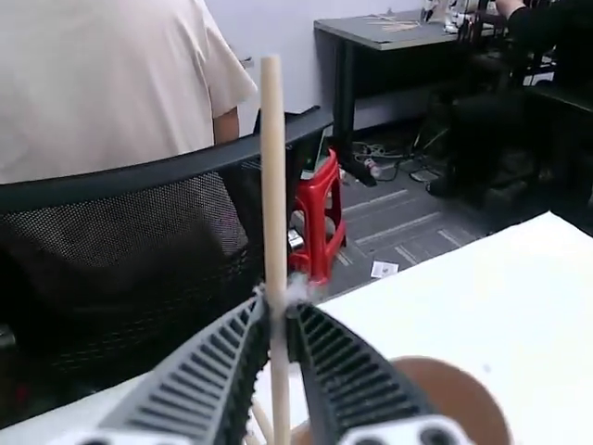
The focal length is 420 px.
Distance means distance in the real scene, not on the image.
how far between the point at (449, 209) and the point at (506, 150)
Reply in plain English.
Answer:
My estimate is 1.1 ft.
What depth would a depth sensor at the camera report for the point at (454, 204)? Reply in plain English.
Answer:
Somewhere near 6.1 ft.
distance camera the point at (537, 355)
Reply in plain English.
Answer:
It's about 1.4 ft away.
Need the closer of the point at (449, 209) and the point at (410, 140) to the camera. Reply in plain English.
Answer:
The point at (449, 209) is closer.
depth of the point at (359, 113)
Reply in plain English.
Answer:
Estimated at 7.5 ft.
